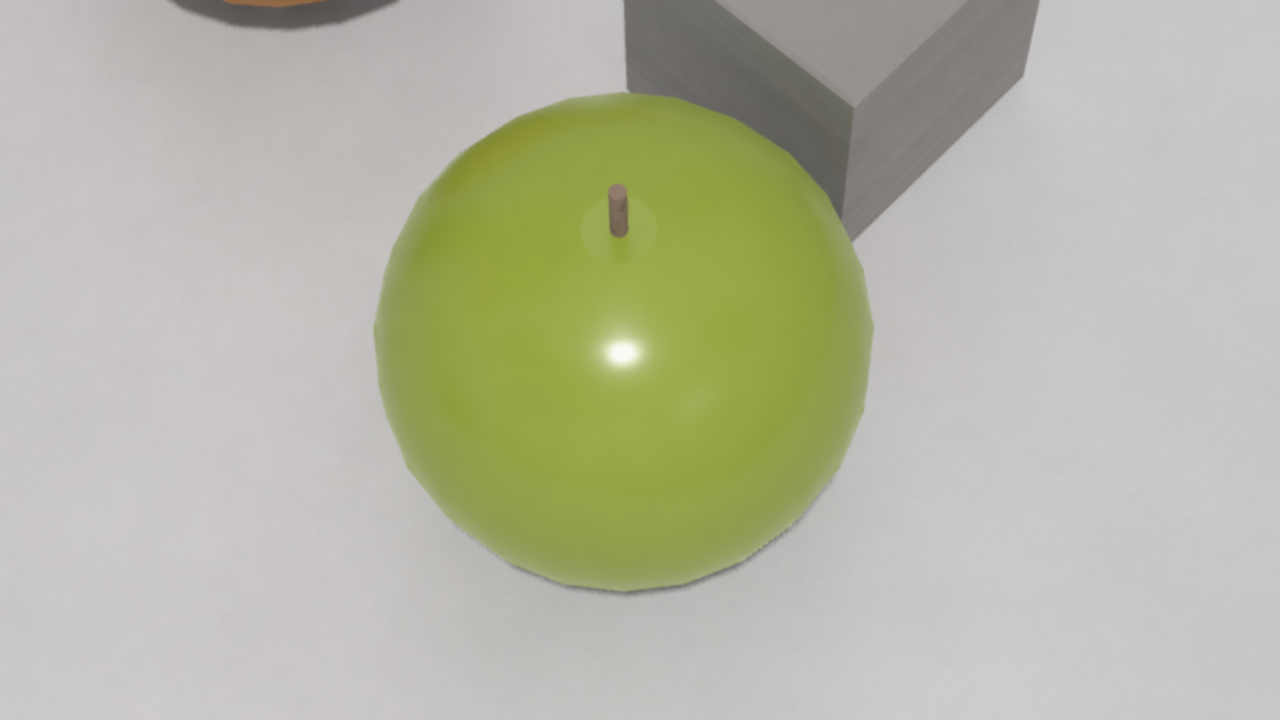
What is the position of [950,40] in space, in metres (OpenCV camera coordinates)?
(0.047, -0.049, 0.401)

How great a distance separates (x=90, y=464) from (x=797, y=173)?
0.405 feet

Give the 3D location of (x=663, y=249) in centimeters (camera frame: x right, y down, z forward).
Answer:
(0.3, -1.5, 35.4)

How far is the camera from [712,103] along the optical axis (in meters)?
0.422

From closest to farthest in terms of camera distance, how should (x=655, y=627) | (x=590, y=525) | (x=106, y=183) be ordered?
(x=590, y=525) → (x=655, y=627) → (x=106, y=183)

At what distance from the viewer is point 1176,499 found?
0.409 m

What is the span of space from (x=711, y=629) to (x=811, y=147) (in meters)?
0.075

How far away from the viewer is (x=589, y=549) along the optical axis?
1.194ft

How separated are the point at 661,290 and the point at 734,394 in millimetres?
17

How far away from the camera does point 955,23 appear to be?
39.7 cm

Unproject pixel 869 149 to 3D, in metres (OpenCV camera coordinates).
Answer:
(0.035, -0.032, 0.405)

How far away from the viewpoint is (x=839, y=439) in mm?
371

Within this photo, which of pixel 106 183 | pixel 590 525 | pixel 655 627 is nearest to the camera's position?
pixel 590 525

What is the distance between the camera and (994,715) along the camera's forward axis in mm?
394

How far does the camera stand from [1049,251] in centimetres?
42.8

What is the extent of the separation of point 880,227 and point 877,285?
1.1 cm

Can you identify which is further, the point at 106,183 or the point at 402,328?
the point at 106,183

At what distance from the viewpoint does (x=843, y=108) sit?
38.9cm

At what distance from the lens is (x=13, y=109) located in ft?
1.454

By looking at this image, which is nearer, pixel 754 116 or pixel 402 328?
pixel 402 328

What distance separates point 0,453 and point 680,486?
0.121 metres

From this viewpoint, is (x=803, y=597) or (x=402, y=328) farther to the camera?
(x=803, y=597)

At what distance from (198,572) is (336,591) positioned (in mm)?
22
